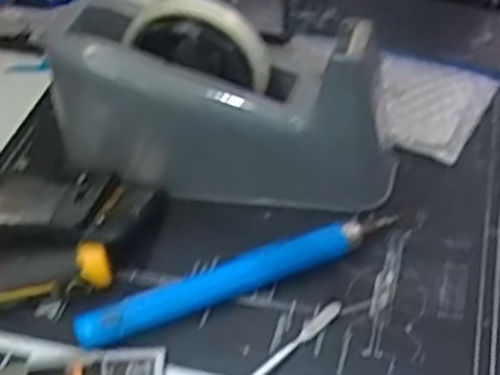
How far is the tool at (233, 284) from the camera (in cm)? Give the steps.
Edges: (74, 337), (397, 217)
Real size across the view: about 18.7 cm
Apparent size = sqrt((397 - 74)^2 + (337 - 217)^2) = 345 px
Focal length: about 780 px
Distance = focal length * real size / apparent size = 780 * 18.7 / 345 = 42.3 cm
